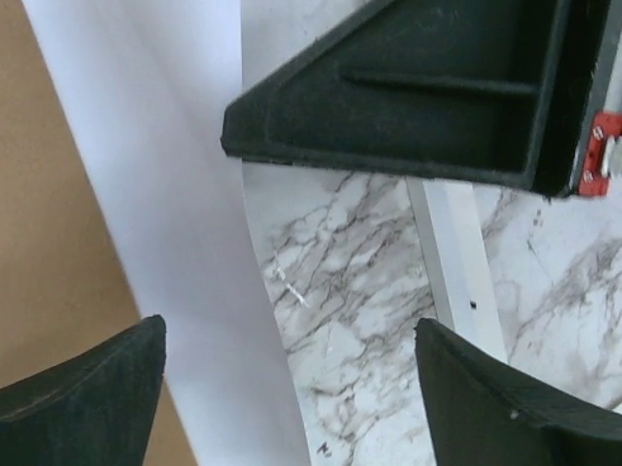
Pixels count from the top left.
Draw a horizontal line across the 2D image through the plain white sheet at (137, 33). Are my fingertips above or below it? Below
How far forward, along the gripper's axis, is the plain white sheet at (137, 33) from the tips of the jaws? 13.8 cm
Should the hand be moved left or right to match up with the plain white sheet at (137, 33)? Left
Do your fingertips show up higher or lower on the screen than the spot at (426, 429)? Higher
